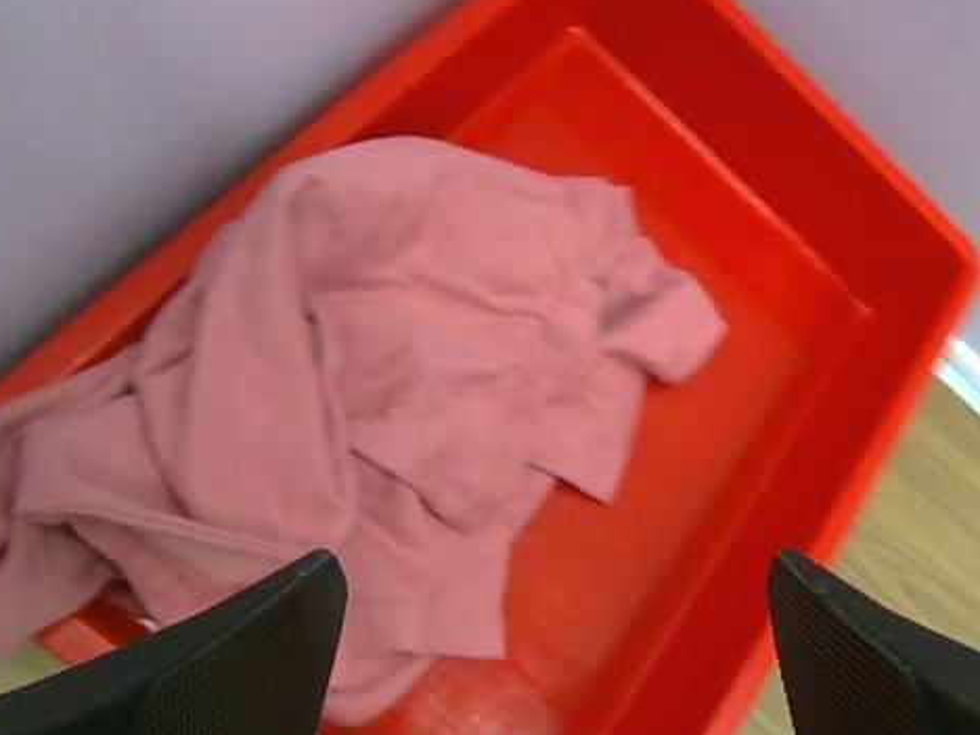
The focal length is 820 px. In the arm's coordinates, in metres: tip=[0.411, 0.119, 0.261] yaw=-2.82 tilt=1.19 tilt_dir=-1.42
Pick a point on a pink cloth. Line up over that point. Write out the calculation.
Pink cloth: pixel (424, 331)
Spot straight below the gripper: (382, 640)
Error right in the image ≈ 0.009 m
Error up in the image ≈ 0.128 m
Image right, in the arm's axes = (cos(yaw), sin(yaw)) = (cos(-2.82), sin(-2.82)) = (-0.949, -0.316)
Image up, in the arm's axes = (-sin(yaw), cos(yaw)) = (0.316, -0.949)
Move = error right × image right + error up × image up = 0.009 × (-0.949, -0.316) + 0.128 × (0.316, -0.949) = (0.032, -0.124) m
Goal = tip + move = (0.411, 0.119) + (0.032, -0.124) = (0.443, -0.005) m
Length of the move = √(0.032² + (-0.124)²) = 0.128 m
Lined up before the move (within 0.02 m)? 0.128 ≥ 0.02, so no
